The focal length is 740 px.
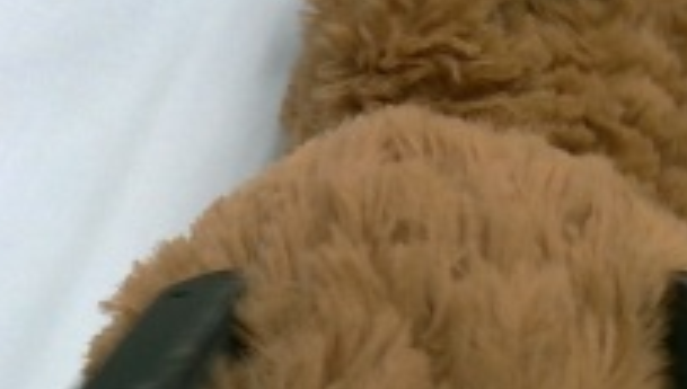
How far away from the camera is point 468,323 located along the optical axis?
0.08 metres

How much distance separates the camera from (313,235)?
0.09m

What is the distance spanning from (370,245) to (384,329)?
0.01 m

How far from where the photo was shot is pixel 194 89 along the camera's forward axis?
0.925ft

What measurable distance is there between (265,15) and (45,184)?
0.11 meters

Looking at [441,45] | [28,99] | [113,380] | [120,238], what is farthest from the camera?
[28,99]

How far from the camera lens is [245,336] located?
0.09 meters

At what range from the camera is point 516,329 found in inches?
3.23

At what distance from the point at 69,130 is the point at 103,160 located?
0.02 metres

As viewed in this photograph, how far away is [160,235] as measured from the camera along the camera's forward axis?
0.782 ft

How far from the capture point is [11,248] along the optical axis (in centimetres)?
23.6

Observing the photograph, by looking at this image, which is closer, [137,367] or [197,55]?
[137,367]

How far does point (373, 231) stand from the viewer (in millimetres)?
91

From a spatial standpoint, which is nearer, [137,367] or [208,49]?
[137,367]

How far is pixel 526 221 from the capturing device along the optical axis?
0.308 ft

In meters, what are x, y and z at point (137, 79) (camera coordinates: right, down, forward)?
(-0.077, -0.042, 0.286)

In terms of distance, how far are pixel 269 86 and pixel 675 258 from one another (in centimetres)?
20.8

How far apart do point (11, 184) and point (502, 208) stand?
0.20 m

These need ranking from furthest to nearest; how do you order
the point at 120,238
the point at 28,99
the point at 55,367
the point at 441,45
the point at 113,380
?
the point at 28,99 > the point at 120,238 > the point at 55,367 > the point at 441,45 > the point at 113,380

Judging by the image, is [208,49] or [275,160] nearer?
[275,160]

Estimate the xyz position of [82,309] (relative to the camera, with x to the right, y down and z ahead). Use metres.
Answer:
(-0.077, 0.035, 0.221)

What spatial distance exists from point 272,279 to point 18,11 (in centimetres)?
26.5

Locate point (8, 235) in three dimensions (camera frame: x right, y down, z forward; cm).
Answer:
(-10.6, 1.3, 23.9)
